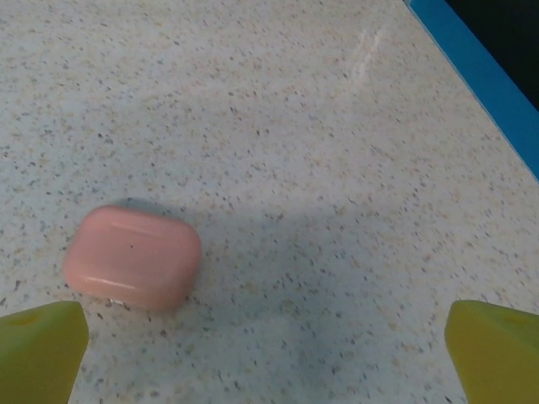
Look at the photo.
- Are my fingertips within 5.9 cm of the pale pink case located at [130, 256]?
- no
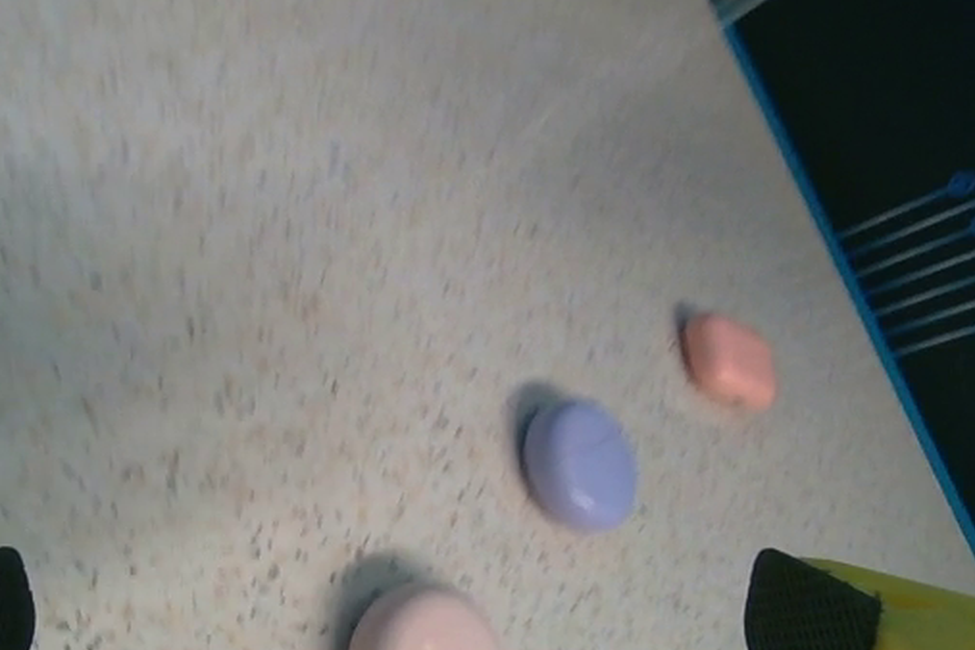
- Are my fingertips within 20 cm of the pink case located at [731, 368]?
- no
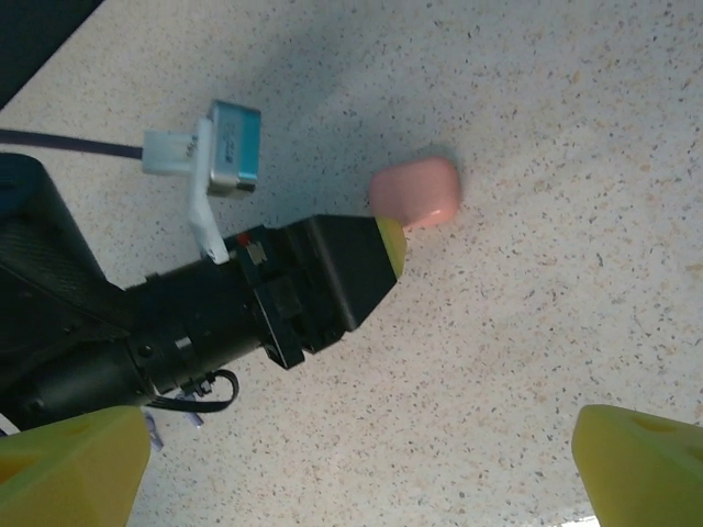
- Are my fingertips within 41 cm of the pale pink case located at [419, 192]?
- yes
